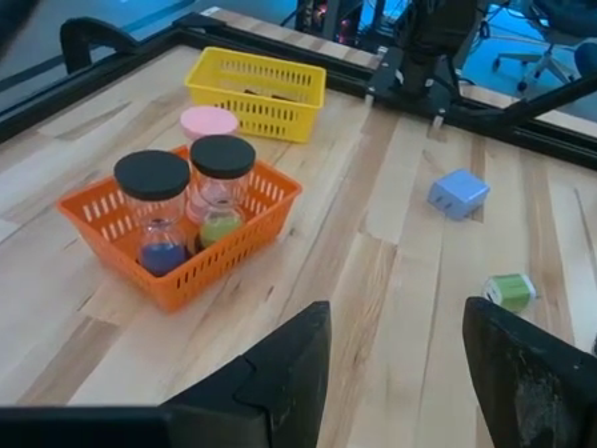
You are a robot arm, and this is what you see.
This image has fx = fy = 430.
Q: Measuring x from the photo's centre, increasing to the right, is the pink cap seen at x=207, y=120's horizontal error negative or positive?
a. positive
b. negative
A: b
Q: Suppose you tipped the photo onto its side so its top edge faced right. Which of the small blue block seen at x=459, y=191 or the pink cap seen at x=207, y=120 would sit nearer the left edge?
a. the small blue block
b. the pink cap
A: a
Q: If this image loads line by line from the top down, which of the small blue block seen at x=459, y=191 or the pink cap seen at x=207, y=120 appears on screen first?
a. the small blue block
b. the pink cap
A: b
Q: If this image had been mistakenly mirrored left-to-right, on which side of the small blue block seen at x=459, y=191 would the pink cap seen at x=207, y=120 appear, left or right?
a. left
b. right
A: b
